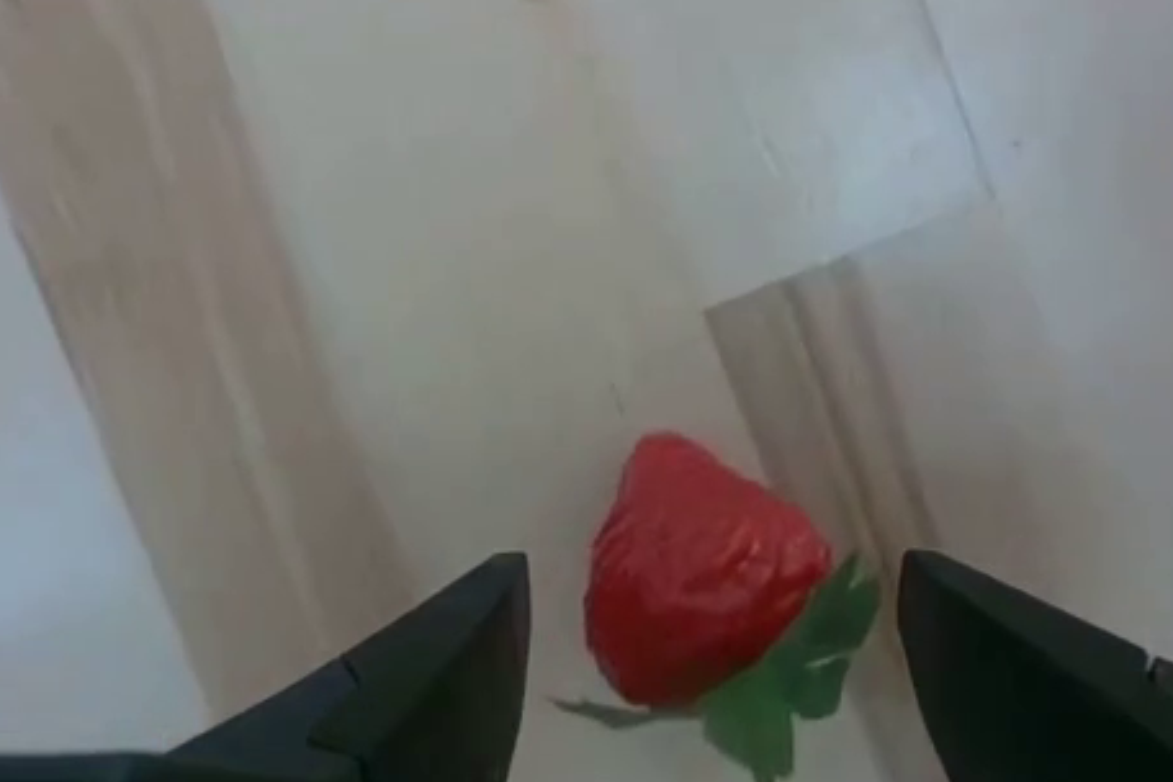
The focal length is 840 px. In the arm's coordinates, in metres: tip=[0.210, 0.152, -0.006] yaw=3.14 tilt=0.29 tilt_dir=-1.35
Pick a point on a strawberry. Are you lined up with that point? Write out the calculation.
Strawberry: at (695, 590)
Spot straight below the gripper: (720, 582)
Error right in the picture ~ -0.003 m
Error up in the picture ~ 0.004 m
Picture right, in the arm's axes = (cos(yaw), sin(yaw)) = (cos(3.14), sin(3.14)) = (-1.000, 0.002)
Picture up, in the arm's axes = (-sin(yaw), cos(yaw)) = (-0.002, -1.000)
Move = error right * picture right + error up * picture up = -0.003 * (-1.000, 0.002) + 0.004 * (-0.002, -1.000) = (0.003, -0.004) m
New position = tip + move = (0.210, 0.152) + (0.003, -0.004) = (0.213, 0.148) m
Distance to move = sqrt(0.003**2 + (-0.004)**2) = 0.005 m
Lined up (within 0.02 m)? 0.005 < 0.02, so yes
